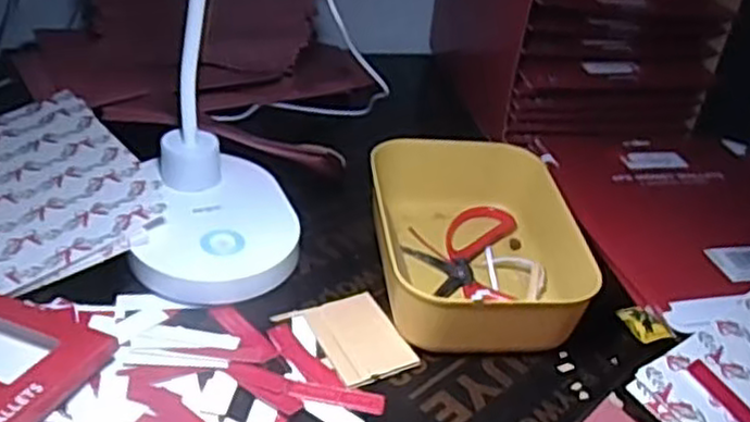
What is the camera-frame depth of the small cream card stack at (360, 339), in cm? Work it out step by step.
Opposite edges: (301, 313), (419, 364)
True span across the view ≈ 8.4 cm
Span in the image = sqrt((419 - 301)^2 + (364 - 313)^2) = 129 px
Focal length ≈ 770 px
Depth = focal length * true span / span in the image = 770 * 8.4 / 129 = 50.1 cm
